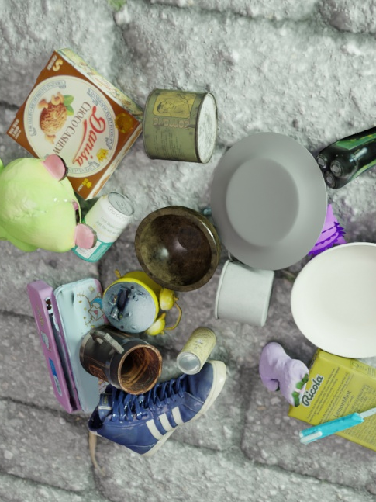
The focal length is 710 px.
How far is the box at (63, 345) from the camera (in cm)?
111.0
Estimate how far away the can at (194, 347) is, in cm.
103.4
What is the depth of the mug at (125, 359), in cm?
103.2
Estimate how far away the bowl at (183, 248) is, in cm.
98.5
